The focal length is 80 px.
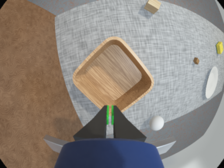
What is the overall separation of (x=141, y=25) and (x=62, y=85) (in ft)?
1.106

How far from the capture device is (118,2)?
0.610 ft

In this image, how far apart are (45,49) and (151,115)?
1.529ft

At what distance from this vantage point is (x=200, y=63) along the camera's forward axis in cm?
23.8

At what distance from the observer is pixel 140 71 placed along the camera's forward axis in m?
0.261

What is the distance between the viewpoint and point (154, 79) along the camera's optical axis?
0.888 feet

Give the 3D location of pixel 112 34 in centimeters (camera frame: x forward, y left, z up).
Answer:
(22.7, -0.2, 15.5)

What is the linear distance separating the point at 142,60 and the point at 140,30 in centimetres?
10.1

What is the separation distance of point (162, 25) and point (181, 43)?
10.7cm

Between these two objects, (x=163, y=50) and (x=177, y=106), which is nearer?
(x=163, y=50)

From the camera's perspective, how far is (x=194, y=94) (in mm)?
291

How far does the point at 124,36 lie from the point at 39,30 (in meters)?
0.262

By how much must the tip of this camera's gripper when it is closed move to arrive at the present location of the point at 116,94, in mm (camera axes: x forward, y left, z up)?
(182, -18, -2)

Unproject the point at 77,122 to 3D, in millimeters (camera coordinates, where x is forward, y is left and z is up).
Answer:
(306, 146, -161)

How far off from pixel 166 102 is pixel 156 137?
6.337 ft

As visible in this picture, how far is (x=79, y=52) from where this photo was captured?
0.245m

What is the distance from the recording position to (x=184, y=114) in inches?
13.01

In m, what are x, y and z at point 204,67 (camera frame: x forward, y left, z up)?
(0.242, -0.505, 0.091)

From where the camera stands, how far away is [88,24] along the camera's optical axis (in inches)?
8.47

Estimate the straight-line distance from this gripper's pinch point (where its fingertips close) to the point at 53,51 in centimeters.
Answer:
26.5

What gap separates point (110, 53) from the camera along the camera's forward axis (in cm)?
24.4

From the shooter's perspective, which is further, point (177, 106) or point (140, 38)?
point (177, 106)

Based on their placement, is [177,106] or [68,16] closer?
[68,16]

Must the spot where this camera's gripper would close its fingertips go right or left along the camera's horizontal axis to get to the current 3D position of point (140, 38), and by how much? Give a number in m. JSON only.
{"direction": "right", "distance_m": 0.094}

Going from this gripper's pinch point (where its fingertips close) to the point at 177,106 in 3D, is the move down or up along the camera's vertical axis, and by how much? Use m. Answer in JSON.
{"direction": "down", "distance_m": 0.075}
